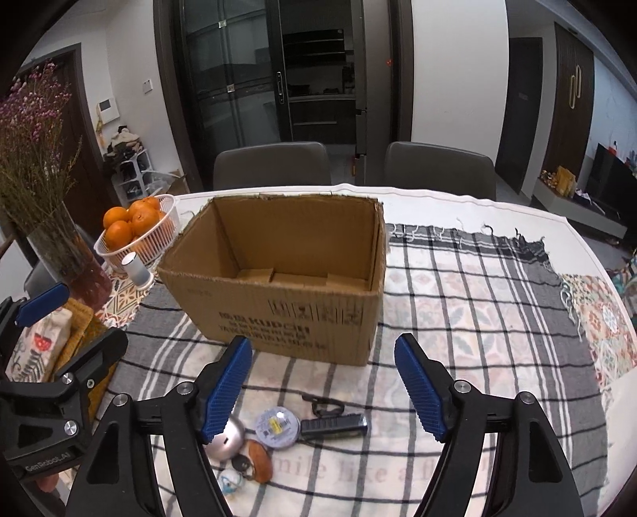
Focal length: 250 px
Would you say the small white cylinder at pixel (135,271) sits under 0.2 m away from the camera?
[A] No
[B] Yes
[A]

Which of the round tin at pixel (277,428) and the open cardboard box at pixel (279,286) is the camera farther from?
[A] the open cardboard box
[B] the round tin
[B]

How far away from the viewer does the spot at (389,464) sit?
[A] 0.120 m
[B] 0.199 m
[B]

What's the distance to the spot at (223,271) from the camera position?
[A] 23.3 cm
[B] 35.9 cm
[B]

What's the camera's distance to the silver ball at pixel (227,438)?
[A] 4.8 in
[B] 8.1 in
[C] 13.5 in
[B]

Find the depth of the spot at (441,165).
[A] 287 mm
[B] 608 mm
[B]

